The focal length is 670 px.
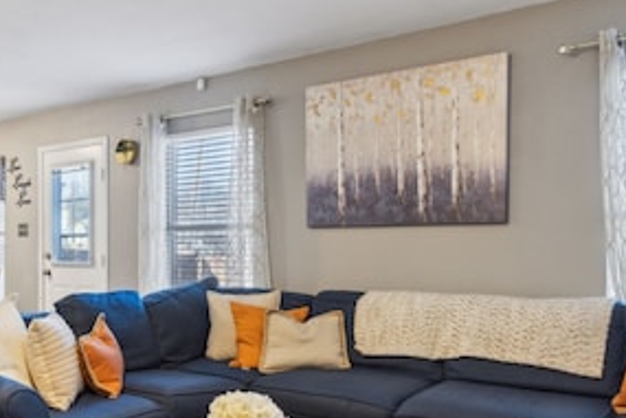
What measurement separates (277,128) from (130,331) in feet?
6.06

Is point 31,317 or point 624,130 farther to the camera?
point 624,130

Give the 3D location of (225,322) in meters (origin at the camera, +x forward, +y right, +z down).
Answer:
(3.90, -0.53, 0.67)

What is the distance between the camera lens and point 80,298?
135 inches

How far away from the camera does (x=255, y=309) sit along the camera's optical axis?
12.6ft

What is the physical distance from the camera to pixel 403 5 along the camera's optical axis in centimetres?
380

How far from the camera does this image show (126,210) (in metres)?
5.32

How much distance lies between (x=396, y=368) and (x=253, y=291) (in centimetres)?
100

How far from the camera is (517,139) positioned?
390 centimetres

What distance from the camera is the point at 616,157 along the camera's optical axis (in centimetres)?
360

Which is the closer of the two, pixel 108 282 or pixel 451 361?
pixel 451 361

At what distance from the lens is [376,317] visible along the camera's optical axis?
12.3 feet

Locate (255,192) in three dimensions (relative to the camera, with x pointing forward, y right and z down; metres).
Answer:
(4.62, -0.41, -0.11)

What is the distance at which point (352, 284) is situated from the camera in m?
4.33

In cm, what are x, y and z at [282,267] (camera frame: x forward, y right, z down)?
(461, -23, 41)

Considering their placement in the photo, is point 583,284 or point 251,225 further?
point 251,225

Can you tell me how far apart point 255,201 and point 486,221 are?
1.51 meters

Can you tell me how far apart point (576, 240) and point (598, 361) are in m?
0.74

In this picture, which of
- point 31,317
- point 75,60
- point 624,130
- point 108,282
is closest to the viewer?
point 31,317

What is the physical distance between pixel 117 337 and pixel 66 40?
190 centimetres

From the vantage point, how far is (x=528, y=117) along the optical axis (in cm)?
388

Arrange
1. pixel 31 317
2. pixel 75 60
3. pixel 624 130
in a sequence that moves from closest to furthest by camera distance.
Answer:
pixel 31 317
pixel 624 130
pixel 75 60

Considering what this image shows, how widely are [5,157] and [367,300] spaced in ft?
13.8
